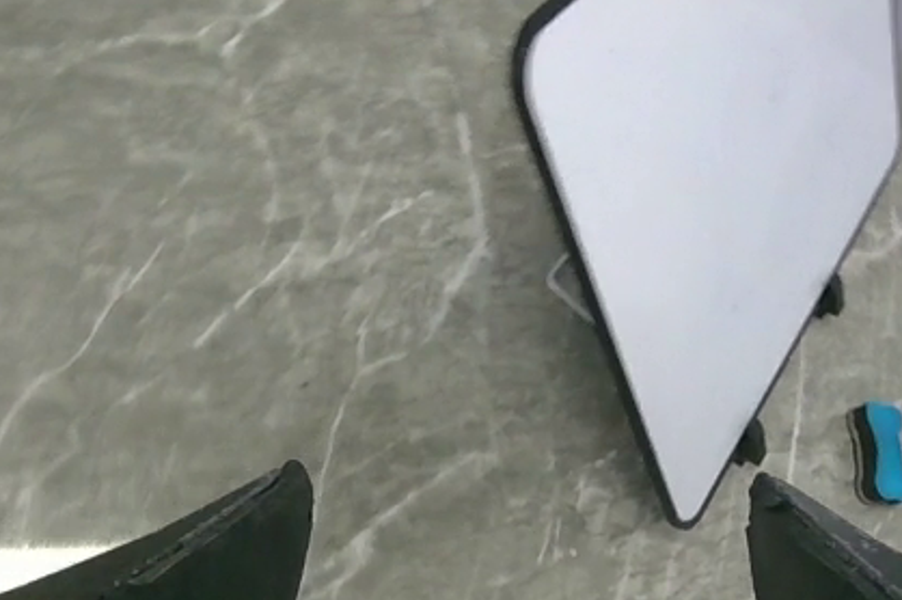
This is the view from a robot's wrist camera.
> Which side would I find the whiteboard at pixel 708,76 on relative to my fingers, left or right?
right
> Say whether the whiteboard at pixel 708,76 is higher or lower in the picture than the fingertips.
higher
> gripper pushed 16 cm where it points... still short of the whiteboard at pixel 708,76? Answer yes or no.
yes
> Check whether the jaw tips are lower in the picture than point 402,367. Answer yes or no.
yes
